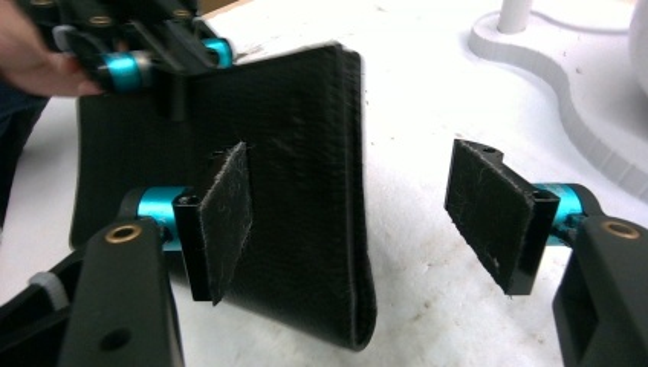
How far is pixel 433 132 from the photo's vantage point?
0.713 ft

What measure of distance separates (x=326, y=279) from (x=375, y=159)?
10.0 cm

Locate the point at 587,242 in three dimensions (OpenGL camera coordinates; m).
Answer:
(0.056, -0.013, -0.070)

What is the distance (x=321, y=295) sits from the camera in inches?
5.28

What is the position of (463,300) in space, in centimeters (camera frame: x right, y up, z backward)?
(6.2, -5.2, -14.5)

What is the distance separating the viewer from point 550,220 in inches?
3.03

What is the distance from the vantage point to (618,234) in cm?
7.1

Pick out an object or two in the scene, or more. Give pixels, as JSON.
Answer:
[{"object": "wallet", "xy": [283, 184]}]

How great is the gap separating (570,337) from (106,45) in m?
0.201

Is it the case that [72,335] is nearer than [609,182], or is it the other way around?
[72,335]

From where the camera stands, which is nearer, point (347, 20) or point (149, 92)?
point (149, 92)

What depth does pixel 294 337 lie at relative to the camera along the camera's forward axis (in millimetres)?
149

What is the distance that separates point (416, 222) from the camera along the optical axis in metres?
0.176

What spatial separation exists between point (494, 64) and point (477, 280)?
180 millimetres

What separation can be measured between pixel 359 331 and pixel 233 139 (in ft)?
0.317

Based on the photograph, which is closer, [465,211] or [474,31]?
[465,211]

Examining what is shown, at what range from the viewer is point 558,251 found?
151mm

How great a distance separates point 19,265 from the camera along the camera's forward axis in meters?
0.213
